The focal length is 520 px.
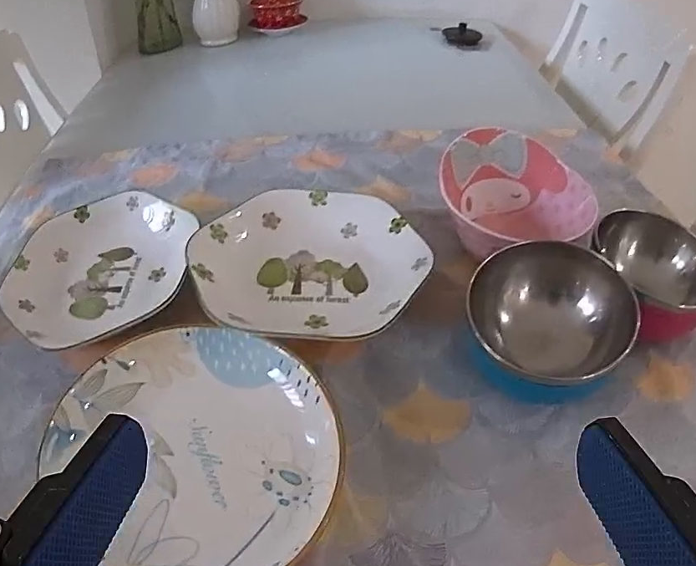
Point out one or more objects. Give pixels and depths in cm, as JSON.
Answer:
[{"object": "red lidded cup", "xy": [278, 9], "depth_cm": 87.0}, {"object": "blue steel bowl", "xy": [552, 321], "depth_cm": 35.0}, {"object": "round blue-flowered plate", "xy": [197, 463], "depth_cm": 31.3}, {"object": "red steel bowl", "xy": [661, 271], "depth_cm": 37.7}, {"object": "pink bowl", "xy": [515, 196], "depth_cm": 46.8}, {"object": "table", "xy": [318, 74], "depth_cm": 76.5}]

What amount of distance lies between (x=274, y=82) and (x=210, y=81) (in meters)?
0.113

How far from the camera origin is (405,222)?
0.436 m

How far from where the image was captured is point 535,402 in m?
0.321

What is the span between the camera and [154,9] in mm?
848

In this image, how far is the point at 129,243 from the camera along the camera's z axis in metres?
0.463

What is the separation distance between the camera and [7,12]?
2.342 feet

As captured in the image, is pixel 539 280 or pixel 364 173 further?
pixel 364 173

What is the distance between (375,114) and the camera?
2.151 feet

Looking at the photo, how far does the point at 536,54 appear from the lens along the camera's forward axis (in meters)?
1.042

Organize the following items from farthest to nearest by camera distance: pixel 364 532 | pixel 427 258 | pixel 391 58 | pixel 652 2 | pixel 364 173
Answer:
pixel 652 2
pixel 391 58
pixel 364 173
pixel 427 258
pixel 364 532

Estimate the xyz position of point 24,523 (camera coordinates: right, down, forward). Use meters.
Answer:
(-0.056, 0.042, 0.069)

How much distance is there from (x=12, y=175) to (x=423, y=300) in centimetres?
64.5

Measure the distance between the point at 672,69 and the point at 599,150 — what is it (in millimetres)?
182

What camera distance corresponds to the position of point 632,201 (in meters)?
0.508

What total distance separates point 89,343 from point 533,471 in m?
0.329

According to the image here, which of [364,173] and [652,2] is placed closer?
[364,173]

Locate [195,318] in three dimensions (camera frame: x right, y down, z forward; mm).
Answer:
(-124, 29, 403)
